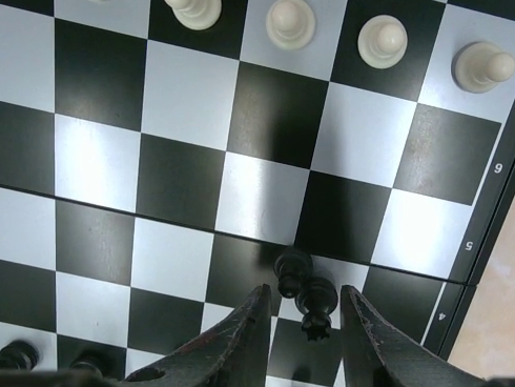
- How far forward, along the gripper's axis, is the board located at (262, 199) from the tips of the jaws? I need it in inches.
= 1.3
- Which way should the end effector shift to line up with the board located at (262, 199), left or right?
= left
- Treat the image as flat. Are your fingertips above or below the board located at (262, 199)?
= below
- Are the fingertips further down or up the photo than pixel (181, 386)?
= up
